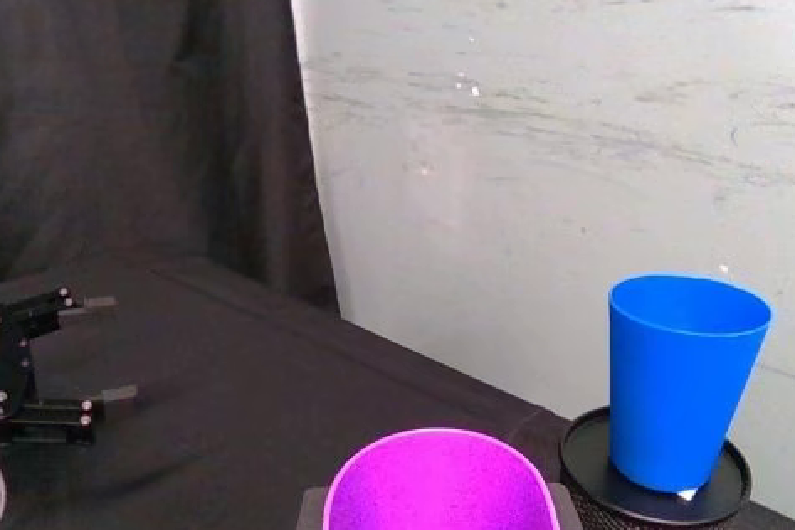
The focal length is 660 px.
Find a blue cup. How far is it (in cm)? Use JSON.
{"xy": [688, 335], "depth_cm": 24.7}
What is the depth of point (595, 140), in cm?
70.2
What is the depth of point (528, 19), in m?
0.715
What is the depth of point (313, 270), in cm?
104.0
